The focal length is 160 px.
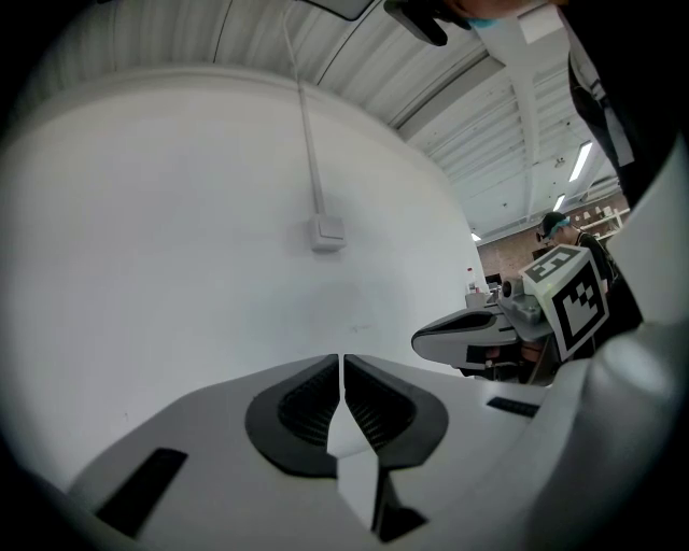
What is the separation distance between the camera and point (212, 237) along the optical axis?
0.901 feet

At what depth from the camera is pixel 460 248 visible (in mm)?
1076

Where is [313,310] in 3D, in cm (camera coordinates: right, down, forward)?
(-6.9, 8.0, 35.9)

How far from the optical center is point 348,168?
1.845ft

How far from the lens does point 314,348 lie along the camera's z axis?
338 mm

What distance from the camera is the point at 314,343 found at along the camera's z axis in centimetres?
34.1

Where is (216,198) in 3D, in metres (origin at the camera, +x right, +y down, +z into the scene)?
(-0.287, -0.174, 0.291)

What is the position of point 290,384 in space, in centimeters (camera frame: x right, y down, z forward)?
(-2.6, 5.2, 6.6)

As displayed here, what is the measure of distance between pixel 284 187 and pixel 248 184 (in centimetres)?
9.6

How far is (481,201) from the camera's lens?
2426 mm

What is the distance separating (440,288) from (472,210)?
326.3 cm

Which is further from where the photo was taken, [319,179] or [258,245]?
[319,179]

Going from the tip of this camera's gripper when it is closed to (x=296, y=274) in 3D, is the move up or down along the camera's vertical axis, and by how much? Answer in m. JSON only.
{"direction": "up", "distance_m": 0.054}

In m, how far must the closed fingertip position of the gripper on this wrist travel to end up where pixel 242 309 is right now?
0.265

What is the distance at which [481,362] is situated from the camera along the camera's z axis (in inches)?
3.89

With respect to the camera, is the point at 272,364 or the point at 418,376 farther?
the point at 272,364

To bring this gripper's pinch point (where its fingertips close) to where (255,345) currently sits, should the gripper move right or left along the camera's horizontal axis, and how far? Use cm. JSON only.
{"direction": "left", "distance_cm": 17.8}

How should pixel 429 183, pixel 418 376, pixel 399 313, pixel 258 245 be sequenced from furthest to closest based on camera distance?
pixel 429 183, pixel 399 313, pixel 258 245, pixel 418 376

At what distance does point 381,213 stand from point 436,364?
648 mm

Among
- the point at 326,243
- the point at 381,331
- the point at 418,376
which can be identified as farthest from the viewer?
the point at 381,331

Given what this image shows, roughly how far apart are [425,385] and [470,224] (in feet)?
15.552

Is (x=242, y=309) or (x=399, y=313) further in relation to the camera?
(x=399, y=313)

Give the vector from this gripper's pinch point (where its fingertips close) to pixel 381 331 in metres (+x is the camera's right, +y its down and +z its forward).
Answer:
(0.101, 0.112, 0.342)

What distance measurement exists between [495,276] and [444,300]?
16.671 feet

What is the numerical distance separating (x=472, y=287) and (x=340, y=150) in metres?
1.058

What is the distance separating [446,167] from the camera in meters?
1.648

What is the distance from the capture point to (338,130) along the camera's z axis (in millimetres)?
616
